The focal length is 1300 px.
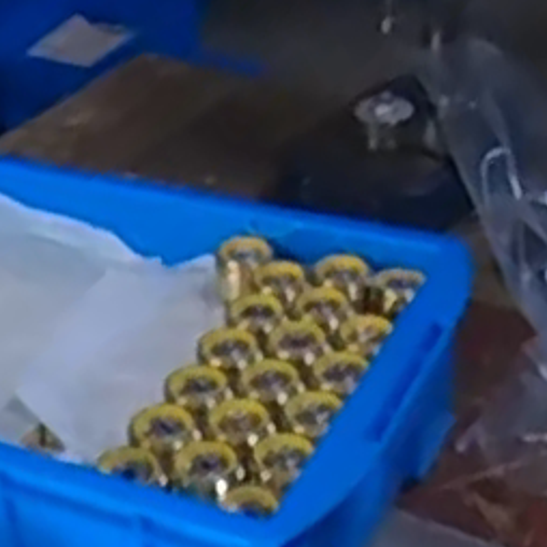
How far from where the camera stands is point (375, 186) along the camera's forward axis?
0.894 m

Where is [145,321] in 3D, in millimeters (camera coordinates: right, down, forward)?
(-66, 25, 669)

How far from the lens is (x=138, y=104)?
1077 millimetres

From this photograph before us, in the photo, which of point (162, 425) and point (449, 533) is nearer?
point (162, 425)

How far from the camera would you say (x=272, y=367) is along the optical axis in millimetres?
595

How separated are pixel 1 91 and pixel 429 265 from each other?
1280 millimetres

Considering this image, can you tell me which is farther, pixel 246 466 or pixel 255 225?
pixel 255 225

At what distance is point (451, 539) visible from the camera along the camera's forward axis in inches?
24.98

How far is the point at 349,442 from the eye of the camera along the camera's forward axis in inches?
21.04

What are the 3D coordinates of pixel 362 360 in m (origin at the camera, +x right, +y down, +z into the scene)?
(0.040, 0.040, 0.592)

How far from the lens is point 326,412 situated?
562 mm

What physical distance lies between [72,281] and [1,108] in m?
1.163

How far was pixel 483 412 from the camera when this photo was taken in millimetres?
704

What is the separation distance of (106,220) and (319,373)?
0.653 ft

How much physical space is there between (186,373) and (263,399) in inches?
1.54

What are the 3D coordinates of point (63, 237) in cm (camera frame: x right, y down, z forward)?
(-12.0, -2.0, 74.1)

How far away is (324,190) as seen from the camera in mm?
917

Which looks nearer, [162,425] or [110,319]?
[162,425]

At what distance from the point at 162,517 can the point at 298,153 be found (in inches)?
19.79

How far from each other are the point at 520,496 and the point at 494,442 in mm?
42

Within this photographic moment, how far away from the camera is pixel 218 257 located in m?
0.681
